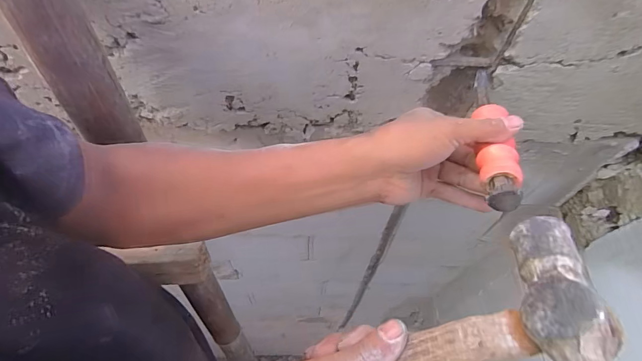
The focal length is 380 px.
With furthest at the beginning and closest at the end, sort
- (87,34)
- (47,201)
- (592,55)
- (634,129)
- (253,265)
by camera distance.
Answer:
(253,265)
(634,129)
(592,55)
(87,34)
(47,201)

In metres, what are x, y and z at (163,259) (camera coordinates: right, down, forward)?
(-0.188, 0.094, 0.451)

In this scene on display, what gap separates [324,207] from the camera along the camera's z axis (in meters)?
0.321

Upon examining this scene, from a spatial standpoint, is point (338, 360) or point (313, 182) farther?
point (313, 182)

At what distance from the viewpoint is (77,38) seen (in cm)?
29.3

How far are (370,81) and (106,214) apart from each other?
29.0 cm

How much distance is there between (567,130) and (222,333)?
647 mm

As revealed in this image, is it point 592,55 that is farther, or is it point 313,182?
point 592,55

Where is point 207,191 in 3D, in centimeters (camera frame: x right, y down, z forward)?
(-9.2, 0.9, 30.8)

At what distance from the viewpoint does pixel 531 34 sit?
357 mm

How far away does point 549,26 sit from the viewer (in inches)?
13.71

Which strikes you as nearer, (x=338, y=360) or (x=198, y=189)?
(x=338, y=360)

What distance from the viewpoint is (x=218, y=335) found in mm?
697

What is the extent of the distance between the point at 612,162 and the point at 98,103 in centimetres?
68.0

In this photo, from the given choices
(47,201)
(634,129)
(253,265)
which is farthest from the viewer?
(253,265)

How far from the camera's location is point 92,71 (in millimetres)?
310

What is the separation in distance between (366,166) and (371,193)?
25 millimetres

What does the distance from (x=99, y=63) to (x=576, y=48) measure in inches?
17.30

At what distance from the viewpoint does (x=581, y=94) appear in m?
0.432

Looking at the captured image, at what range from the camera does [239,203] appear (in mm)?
312

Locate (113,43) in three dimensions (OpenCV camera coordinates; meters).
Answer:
(-0.202, -0.133, 0.367)

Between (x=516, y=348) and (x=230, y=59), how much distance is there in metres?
0.342

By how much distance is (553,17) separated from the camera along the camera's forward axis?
33.9 centimetres
